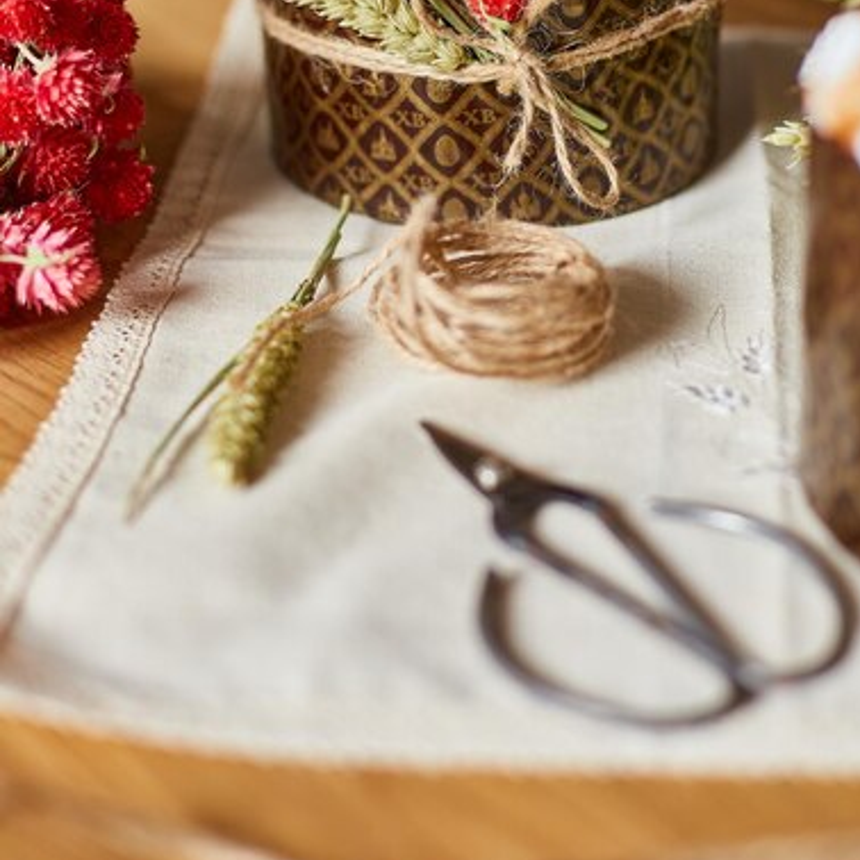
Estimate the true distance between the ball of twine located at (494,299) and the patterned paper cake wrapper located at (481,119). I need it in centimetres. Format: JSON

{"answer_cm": 7.9}

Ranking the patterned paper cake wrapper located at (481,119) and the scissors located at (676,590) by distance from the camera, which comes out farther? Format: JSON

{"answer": "patterned paper cake wrapper"}

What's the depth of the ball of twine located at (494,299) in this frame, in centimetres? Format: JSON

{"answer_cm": 67.4}

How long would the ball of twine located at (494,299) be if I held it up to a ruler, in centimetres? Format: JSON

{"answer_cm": 6.2}

